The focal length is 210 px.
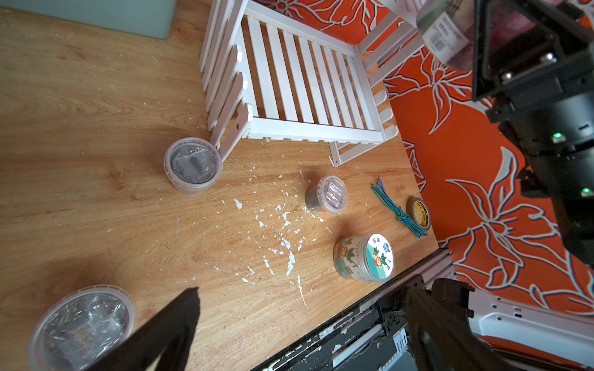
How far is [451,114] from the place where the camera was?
68.7 centimetres

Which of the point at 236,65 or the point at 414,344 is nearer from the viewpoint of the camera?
the point at 414,344

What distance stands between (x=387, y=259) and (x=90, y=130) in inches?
20.02

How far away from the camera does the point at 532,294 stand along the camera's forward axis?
55.4 centimetres

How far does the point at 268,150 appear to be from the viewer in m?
0.425

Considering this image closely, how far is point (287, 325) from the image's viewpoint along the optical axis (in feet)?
1.137

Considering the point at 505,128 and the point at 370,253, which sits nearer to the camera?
the point at 505,128

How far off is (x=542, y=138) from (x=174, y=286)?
42.1 cm

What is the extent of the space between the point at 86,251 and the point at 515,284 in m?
0.938

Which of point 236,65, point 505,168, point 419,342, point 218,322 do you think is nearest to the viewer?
point 419,342

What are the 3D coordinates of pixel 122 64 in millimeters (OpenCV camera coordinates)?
(-275, -166, 321)

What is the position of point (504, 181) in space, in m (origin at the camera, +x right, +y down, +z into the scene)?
(0.578, 0.006, 0.588)

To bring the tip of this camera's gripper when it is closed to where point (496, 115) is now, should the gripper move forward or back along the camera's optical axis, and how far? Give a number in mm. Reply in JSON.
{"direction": "forward", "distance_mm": 83}

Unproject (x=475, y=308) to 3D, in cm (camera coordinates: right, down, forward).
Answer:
(34.0, 23.6, 40.4)

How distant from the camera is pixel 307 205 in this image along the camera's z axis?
436mm

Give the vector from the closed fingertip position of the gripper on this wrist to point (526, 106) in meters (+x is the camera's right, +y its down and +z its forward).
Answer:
(0.181, -0.105, 0.071)

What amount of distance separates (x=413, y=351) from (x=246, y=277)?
0.966 ft

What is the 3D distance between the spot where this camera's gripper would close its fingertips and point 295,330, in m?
0.318

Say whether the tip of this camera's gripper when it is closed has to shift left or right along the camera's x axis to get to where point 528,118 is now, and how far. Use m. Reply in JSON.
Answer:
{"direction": "right", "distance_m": 0.187}

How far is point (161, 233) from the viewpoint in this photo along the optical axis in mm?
289

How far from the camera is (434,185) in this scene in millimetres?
736

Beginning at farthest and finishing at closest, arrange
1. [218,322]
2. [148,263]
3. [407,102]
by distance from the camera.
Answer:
[407,102] → [218,322] → [148,263]

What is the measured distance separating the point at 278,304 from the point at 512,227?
0.672 meters

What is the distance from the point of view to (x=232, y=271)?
32.5 centimetres

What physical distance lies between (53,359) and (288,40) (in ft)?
1.446

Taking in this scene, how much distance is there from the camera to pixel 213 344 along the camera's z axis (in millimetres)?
286
